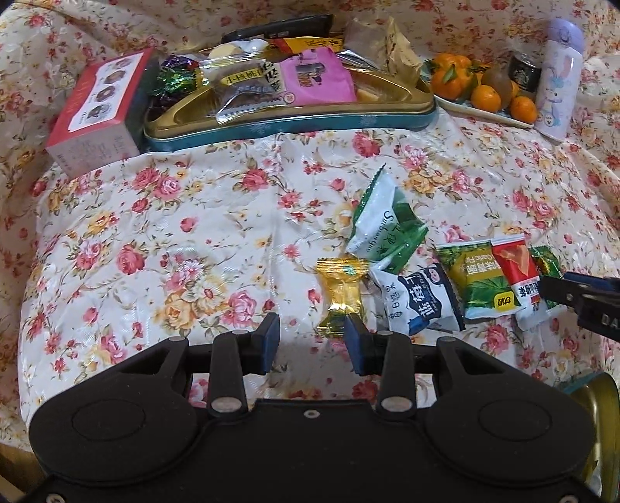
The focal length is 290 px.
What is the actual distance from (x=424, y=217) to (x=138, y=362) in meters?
0.21

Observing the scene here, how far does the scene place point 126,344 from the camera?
161mm

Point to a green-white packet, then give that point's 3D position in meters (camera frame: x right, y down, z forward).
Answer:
(383,228), at (0.043, -0.015, 0.176)

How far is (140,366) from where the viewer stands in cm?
7.5

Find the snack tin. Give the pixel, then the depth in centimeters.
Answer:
(290, 124), 23.5 centimeters

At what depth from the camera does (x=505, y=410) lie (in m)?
0.05

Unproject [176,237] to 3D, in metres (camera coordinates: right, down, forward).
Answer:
(-0.103, -0.011, 0.201)

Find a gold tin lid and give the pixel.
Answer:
(596,402)

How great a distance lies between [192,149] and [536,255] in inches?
12.48

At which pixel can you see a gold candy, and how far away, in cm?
[342,288], 17.8 cm

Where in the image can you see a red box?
(97, 112)

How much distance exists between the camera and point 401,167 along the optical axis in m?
0.24

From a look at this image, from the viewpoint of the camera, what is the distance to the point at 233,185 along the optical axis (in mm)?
225

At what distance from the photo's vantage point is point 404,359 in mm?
82

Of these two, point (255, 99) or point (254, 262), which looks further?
point (255, 99)

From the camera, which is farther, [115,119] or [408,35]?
[408,35]

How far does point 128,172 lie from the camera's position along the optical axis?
0.23 m

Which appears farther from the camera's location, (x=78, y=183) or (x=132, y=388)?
(x=78, y=183)

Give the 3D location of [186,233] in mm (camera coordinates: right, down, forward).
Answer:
(-96, -14, 204)

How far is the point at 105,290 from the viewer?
0.578 ft

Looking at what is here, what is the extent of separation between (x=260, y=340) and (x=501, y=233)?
0.22 metres

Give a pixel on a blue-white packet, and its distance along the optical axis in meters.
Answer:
(418, 298), 0.160 meters

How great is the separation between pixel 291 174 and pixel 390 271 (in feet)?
0.37
